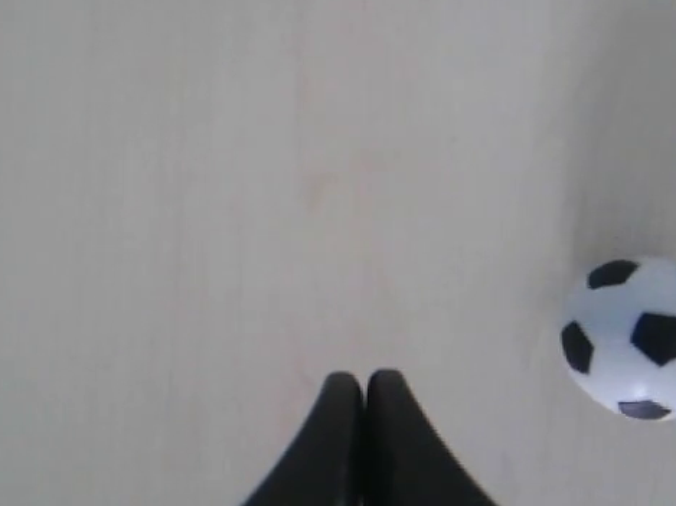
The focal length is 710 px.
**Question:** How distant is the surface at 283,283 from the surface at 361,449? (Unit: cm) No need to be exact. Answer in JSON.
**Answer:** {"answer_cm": 9}

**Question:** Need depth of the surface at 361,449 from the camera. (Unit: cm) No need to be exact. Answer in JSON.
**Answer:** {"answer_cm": 9}

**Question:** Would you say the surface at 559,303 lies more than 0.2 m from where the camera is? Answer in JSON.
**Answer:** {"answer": false}

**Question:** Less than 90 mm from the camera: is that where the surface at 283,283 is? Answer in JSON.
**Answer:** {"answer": false}

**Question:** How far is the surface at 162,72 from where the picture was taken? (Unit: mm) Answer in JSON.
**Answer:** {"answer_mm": 179}

